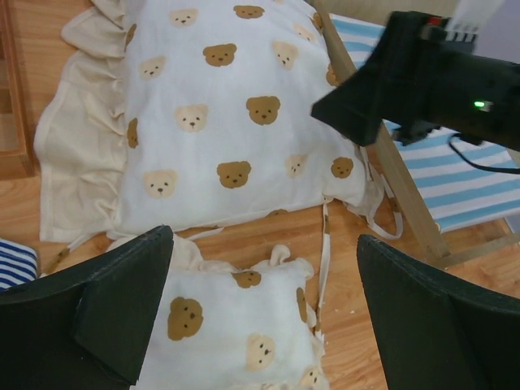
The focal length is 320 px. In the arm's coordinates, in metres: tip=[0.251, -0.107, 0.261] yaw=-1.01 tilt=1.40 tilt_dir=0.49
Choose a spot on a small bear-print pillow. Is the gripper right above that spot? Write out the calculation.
Small bear-print pillow: at (231, 328)
Where the gripper would land: (190, 306)
Offset right in the picture ≈ 0.042 m
Offset up in the picture ≈ -0.017 m
Picture right, in the arm's axes = (cos(yaw), sin(yaw)) = (cos(-1.01), sin(-1.01)) = (0.532, -0.847)
Picture up, in the arm's axes = (-sin(yaw), cos(yaw)) = (0.847, 0.532)
Move = offset right * picture right + offset up * picture up = 0.042 * (0.532, -0.847) + (-0.017) * (0.847, 0.532) = (0.008, -0.045) m
Goal = tip + move = (0.251, -0.107) + (0.008, -0.045) = (0.259, -0.152) m
Length of the move = sqrt(0.008^2 + (-0.045)^2) = 0.046 m
Lined up (within 0.02 m)? 0.046 >= 0.02, so no
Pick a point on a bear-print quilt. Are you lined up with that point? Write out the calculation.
Bear-print quilt: at (224, 76)
Where the gripper would land: (190, 306)
Offset right in the picture ≈ -0.006 m, ignoring height (the point only appears right of the landing spot because of the viewpoint)
Offset up in the picture ≈ 0.245 m
Picture right, in the arm's axes = (cos(yaw), sin(yaw)) = (cos(-1.01), sin(-1.01)) = (0.532, -0.847)
Picture up, in the arm's axes = (-sin(yaw), cos(yaw)) = (0.847, 0.532)
Move = offset right * picture right + offset up * picture up = -0.006 * (0.532, -0.847) + 0.245 * (0.847, 0.532) = (0.204, 0.135) m
Goal = tip + move = (0.251, -0.107) + (0.204, 0.135) = (0.455, 0.028) m
Length of the move = sqrt(0.204^2 + 0.135^2) = 0.245 m
Lined up (within 0.02 m)? 0.245 >= 0.02, so no
